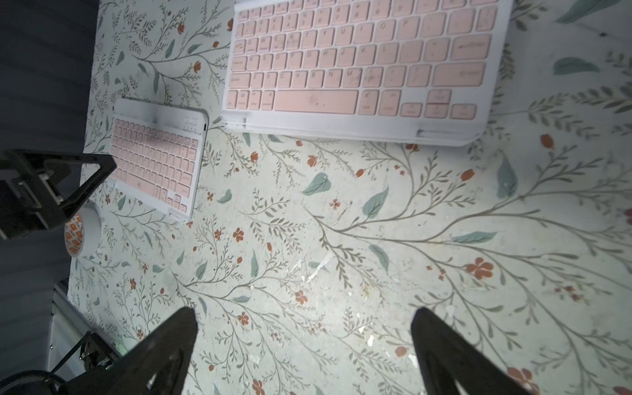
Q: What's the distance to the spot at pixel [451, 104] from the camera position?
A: 0.162 m
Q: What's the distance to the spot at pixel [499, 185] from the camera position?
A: 0.172 m
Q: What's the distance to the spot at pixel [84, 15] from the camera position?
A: 0.453 m
